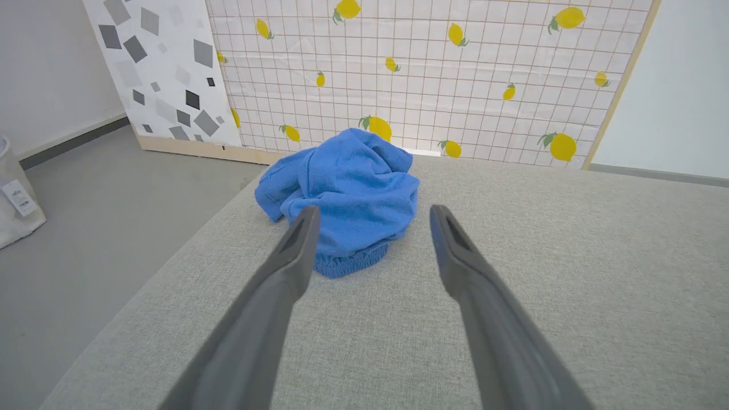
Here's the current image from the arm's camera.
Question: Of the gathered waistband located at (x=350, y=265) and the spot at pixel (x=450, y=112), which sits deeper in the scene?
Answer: The spot at pixel (x=450, y=112)

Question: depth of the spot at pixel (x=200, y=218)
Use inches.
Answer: Approx. 36.8 inches

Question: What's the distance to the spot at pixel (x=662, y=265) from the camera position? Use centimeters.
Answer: Approx. 26.0 centimeters

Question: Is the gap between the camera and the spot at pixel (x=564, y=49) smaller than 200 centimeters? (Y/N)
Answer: Y

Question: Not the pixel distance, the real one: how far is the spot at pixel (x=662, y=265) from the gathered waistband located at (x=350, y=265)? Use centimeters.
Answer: Approx. 30.4 centimeters

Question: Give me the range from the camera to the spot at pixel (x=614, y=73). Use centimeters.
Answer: Approx. 74.1 centimeters

